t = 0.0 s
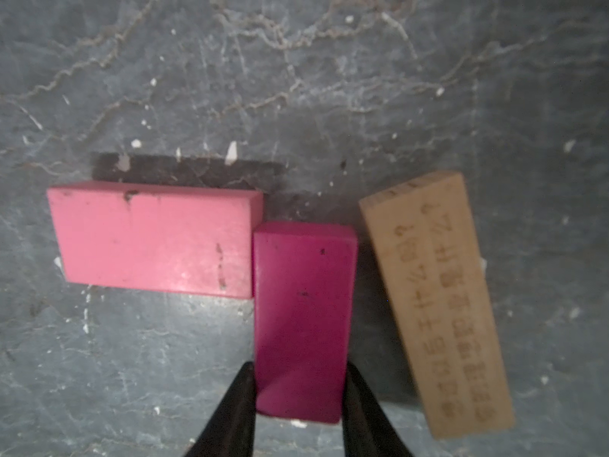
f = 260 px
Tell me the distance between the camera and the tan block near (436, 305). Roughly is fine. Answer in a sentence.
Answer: The camera is separated from the tan block near (436, 305) by 3 in.
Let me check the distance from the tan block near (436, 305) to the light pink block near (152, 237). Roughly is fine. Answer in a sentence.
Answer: The estimated distance from the light pink block near (152, 237) to the tan block near (436, 305) is 3 in.
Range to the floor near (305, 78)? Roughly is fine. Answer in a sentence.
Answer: The floor near (305, 78) is at a depth of 3 in.
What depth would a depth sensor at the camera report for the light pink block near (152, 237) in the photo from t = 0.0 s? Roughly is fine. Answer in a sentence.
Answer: The estimated depth of the light pink block near (152, 237) in the photo from t = 0.0 s from the camera is 3 in.
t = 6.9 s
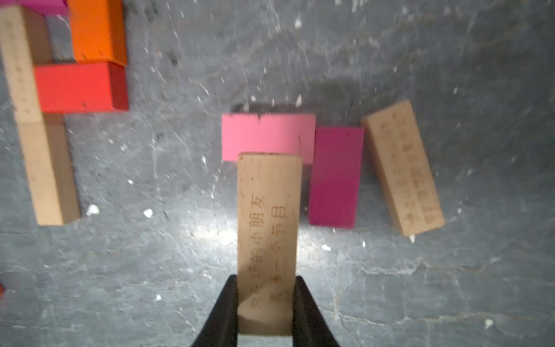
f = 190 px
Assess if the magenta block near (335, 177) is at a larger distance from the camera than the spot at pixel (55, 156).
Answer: No.
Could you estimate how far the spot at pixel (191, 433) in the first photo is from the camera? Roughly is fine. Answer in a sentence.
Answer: The distance from the camera to the spot at pixel (191, 433) in the first photo comes out to 4 in.
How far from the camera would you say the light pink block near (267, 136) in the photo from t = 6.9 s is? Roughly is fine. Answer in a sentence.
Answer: Along the camera's viewing axis, the light pink block near (267, 136) in the photo from t = 6.9 s is 5 in out.
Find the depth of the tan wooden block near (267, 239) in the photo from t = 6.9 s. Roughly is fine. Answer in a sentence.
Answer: The tan wooden block near (267, 239) in the photo from t = 6.9 s appears at a camera distance of 3 in.
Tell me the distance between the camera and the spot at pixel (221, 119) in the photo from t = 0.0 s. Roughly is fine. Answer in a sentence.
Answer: From where the picture was taken, the spot at pixel (221, 119) in the photo from t = 0.0 s is about 3 in away.
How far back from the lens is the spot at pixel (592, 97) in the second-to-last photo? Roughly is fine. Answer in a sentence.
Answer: The distance from the camera to the spot at pixel (592, 97) in the second-to-last photo comes out to 3 in.
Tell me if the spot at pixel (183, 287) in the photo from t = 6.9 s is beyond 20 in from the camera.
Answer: No.
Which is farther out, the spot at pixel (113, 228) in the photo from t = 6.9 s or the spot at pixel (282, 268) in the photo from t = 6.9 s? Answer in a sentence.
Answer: Between the spot at pixel (282, 268) in the photo from t = 6.9 s and the spot at pixel (113, 228) in the photo from t = 6.9 s, the one that lies farther from the camera is the spot at pixel (113, 228) in the photo from t = 6.9 s.
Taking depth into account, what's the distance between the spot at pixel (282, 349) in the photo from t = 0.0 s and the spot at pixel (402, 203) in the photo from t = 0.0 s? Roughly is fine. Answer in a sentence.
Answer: Measured point to point, the spot at pixel (282, 349) in the photo from t = 0.0 s and the spot at pixel (402, 203) in the photo from t = 0.0 s are 2 in apart.
